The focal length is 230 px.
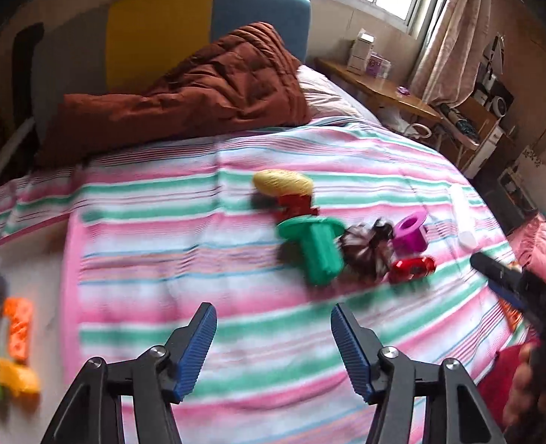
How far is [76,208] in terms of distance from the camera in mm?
208

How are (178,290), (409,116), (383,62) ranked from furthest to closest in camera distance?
1. (383,62)
2. (409,116)
3. (178,290)

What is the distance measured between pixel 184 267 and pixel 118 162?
0.207 m

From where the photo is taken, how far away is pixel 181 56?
0.596 m

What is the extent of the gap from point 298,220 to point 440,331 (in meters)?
0.215

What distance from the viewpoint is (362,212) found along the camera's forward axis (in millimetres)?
292

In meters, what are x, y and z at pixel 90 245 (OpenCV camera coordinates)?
(-0.193, 0.020, 0.186)

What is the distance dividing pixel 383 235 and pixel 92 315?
0.903ft

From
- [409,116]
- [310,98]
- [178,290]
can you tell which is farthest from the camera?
[409,116]

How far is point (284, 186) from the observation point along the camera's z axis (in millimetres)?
260

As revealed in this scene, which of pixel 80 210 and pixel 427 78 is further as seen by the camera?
pixel 427 78

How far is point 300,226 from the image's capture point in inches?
8.63

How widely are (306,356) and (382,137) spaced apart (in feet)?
1.541

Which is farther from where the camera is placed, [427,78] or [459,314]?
[427,78]

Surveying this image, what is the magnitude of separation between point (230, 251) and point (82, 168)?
0.277 meters

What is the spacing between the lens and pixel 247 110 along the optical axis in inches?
13.78

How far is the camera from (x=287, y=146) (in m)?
0.341

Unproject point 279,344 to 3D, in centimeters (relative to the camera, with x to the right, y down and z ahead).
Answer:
(0.5, 10.1, 17.1)

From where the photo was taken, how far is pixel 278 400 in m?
0.139

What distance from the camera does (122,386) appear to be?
0.052 metres

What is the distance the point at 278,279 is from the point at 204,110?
0.857 feet

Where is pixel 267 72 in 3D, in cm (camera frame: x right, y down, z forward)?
(-1.0, -28.9, 37.4)
